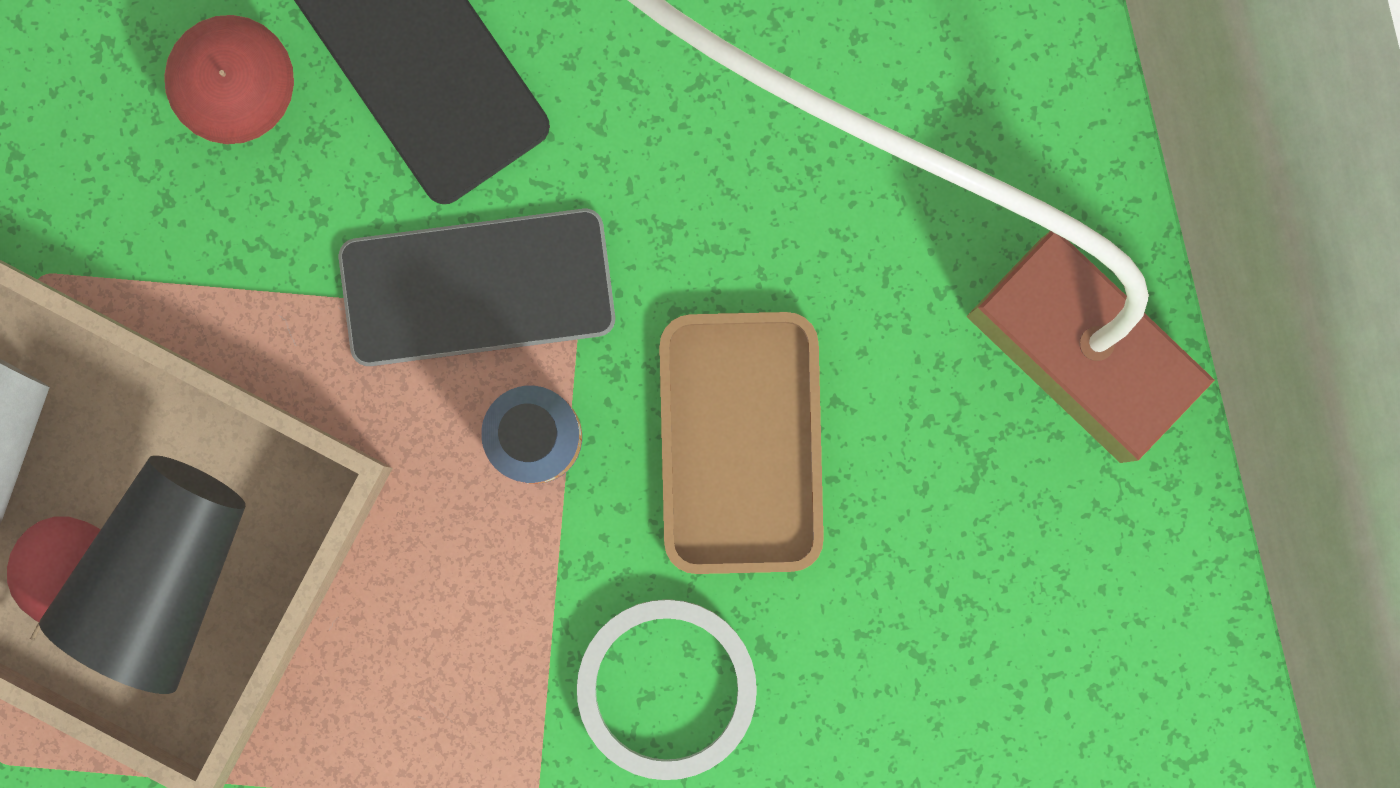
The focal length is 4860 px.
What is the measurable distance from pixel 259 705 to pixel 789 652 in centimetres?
28.6

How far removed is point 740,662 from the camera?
2.582 meters

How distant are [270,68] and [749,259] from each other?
27.6 centimetres

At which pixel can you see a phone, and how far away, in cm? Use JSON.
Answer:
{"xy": [476, 287], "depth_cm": 260.1}

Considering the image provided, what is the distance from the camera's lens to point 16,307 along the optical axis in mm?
2606

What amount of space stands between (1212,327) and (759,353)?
57.5 cm

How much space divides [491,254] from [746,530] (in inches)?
7.92

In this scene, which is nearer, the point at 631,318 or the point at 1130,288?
the point at 1130,288

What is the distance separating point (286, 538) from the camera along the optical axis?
2603mm

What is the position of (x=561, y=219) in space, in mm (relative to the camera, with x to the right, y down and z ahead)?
(-74, -93, 2602)

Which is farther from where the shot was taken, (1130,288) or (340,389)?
(340,389)

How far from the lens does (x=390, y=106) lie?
8.549ft

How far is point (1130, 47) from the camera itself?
8.580 feet

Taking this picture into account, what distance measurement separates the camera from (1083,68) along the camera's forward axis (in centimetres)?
261.5

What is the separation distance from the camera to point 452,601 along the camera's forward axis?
260.5 cm

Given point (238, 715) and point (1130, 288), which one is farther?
point (238, 715)

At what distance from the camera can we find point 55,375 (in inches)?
102.56

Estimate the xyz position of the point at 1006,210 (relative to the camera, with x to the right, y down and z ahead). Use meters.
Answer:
(0.165, -0.099, 2.613)
